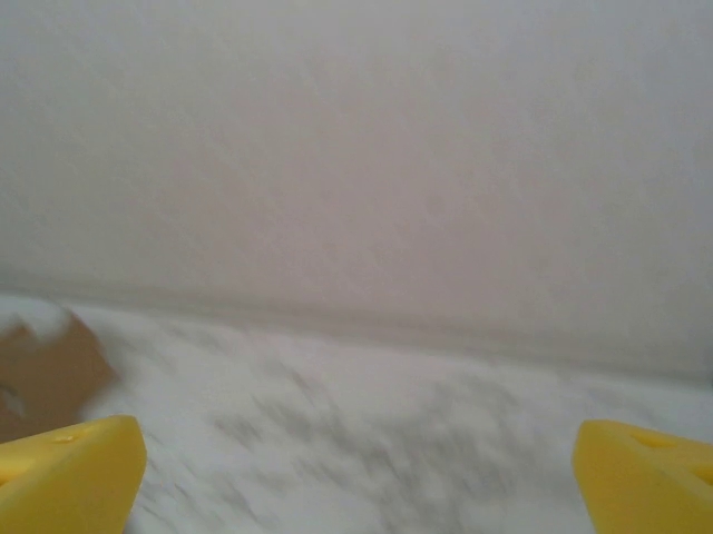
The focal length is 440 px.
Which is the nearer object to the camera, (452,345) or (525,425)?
(525,425)

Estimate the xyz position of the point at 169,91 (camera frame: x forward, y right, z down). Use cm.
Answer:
(50.2, -21.5, -20.7)

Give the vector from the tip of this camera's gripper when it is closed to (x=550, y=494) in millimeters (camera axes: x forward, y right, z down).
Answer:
(306, 178, 170)

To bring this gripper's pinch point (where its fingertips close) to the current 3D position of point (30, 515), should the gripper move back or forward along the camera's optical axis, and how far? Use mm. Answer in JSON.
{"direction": "back", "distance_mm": 29}

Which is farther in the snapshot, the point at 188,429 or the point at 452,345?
the point at 452,345

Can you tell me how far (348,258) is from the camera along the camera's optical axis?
0.570 m

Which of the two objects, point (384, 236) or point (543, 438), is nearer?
point (543, 438)

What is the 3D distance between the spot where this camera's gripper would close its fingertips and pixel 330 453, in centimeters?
38.2

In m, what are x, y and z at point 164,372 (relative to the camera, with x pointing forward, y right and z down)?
(0.550, -0.242, 0.128)

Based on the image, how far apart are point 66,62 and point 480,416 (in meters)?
0.628

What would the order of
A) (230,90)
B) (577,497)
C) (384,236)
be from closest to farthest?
(577,497) < (230,90) < (384,236)

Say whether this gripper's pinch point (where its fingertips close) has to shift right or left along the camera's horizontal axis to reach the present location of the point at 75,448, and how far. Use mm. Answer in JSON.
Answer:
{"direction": "left", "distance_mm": 49}

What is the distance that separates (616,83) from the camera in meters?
0.407

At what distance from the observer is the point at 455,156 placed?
0.472 m

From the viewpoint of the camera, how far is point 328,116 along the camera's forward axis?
18.81 inches

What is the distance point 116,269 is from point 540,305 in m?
0.617

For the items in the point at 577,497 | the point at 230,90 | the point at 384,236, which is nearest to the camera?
the point at 577,497

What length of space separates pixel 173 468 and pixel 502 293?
418mm

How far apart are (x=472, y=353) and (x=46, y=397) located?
1.702 feet

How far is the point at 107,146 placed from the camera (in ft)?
1.838

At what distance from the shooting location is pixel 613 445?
3.14 inches

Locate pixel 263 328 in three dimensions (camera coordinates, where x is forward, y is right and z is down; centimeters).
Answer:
(62.3, -13.2, 8.3)

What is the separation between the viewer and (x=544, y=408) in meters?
0.487

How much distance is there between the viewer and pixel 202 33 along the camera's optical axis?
460 millimetres

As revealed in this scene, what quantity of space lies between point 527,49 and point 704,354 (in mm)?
425

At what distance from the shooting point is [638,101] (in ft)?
1.347

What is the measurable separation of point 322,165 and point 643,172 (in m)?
0.339
